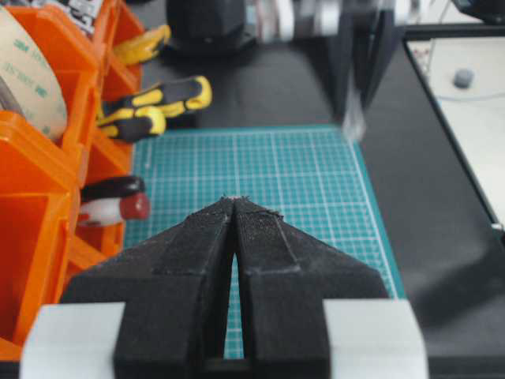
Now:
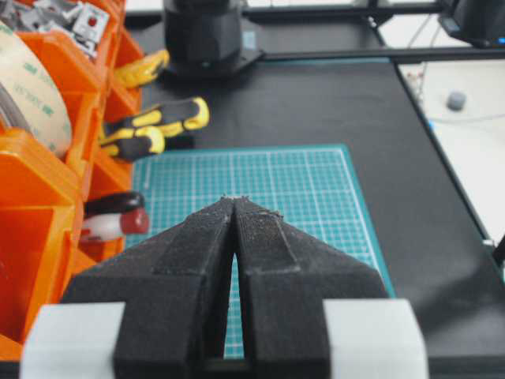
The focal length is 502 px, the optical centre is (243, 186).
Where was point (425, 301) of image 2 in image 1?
[431, 287]
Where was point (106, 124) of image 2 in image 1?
[104, 103]
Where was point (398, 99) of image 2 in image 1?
[406, 78]
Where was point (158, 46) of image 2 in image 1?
[160, 21]
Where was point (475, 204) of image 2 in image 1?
[484, 187]
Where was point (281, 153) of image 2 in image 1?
[285, 133]
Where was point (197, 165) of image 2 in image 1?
[200, 145]
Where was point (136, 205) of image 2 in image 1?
[136, 190]
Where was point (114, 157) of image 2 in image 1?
[113, 138]
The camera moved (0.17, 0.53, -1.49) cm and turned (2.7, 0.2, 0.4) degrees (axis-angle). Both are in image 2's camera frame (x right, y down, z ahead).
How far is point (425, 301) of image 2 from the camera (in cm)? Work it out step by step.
In image 1: (431, 287)
Lens distortion: small
Corrected for the turn = (431, 287) rotated by (-2.7, -0.2, -0.4) degrees = (432, 310)
Parallax in y = 310 - 301 = 9 px, too small to triangulate
Estimated depth ~ 50.5 cm
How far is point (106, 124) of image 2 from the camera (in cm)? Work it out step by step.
In image 1: (104, 103)
Lens distortion: small
Corrected for the turn = (104, 103) rotated by (-2.7, -0.2, -0.4) degrees = (103, 128)
Parallax in y = 128 - 124 = 4 px, too small to triangulate
Estimated depth ~ 43.7 cm
